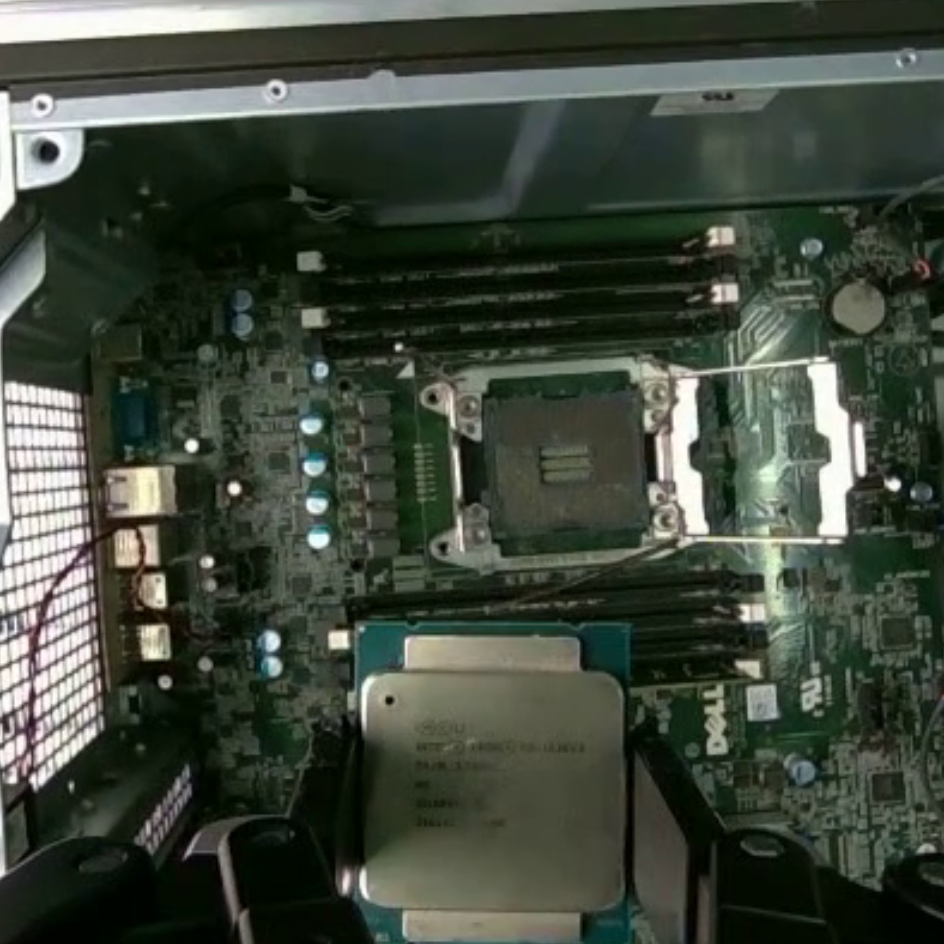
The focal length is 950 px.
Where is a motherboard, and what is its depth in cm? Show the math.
Position in the image: (652, 430)
Endpoints: (106, 569), (932, 542)
Size in pixels = √((932 − 106)² + (569 − 542)²) = 826 px
Actual size ≈ 30.1 cm
Distance from the camera = focal length × actual size ÷ size in pixels = 950 × 30.1 ÷ 826 = 34.6 cm
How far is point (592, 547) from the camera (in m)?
0.35
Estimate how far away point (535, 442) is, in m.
0.35
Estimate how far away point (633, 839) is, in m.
0.15
